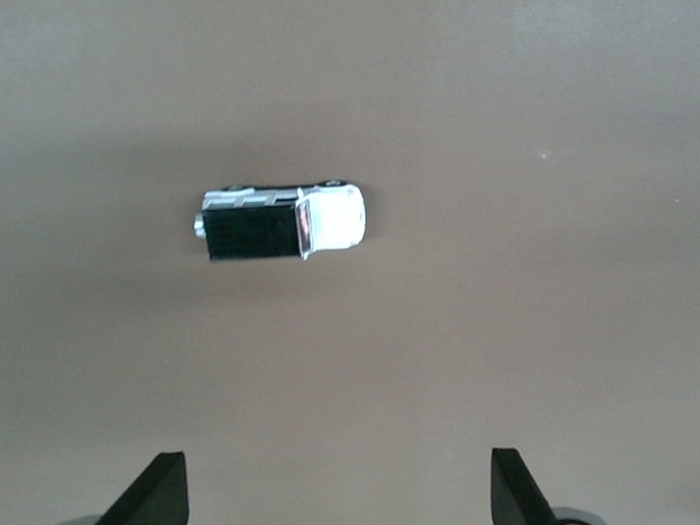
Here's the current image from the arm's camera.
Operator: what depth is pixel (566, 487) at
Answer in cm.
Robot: Approximately 55.1cm.
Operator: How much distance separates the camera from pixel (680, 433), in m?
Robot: Somewhere near 0.524m.
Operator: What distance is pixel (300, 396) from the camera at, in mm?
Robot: Around 506mm.
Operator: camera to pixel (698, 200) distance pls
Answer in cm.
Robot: Approximately 43.1cm.
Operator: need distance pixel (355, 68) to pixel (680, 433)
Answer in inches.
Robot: It comes to 19.5in.
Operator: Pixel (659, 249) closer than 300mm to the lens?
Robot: nope
